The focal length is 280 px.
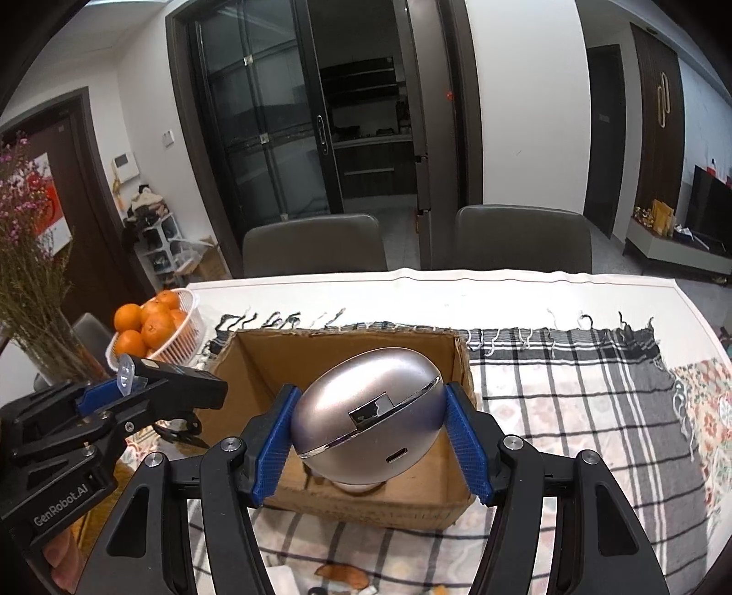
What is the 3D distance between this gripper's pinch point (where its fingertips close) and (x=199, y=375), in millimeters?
108

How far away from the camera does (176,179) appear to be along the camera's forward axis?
1.304 metres

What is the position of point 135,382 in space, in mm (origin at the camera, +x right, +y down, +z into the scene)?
(-118, 34, 103)

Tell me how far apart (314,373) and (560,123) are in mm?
1456

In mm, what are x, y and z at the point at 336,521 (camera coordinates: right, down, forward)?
(-37, 224, 247)

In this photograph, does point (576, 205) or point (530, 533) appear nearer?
point (530, 533)

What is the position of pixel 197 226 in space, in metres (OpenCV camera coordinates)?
(-1.121, -0.576, 1.527)

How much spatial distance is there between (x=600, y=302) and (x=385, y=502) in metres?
0.566

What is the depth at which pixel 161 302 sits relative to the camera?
46.0 cm

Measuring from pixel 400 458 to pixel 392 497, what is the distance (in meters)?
0.216

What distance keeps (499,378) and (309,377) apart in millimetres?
257

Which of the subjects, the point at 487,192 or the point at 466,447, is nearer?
the point at 466,447

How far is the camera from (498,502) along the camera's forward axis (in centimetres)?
6.0

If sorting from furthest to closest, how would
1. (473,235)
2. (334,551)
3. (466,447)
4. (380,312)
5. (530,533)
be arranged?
(473,235)
(380,312)
(334,551)
(466,447)
(530,533)

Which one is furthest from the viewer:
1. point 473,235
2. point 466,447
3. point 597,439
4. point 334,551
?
point 473,235

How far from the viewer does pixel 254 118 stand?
1155 millimetres

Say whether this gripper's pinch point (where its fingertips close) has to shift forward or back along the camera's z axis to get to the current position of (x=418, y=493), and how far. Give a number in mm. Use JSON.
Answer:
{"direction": "forward", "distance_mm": 128}

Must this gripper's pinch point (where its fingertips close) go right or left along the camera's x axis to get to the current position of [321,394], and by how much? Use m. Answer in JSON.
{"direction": "left", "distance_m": 0.018}

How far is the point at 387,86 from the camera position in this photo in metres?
2.399

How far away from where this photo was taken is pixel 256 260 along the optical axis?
67.4cm

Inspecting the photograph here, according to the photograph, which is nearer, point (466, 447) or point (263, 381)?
point (466, 447)

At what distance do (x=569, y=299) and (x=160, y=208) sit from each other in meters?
2.082

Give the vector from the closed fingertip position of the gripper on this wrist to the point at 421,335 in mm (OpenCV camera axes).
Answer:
(43, -19, 115)

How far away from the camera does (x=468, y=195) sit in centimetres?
123.1

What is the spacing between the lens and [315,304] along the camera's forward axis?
1.817 feet

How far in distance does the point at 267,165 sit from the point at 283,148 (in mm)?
146

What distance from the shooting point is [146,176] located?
1.278 m
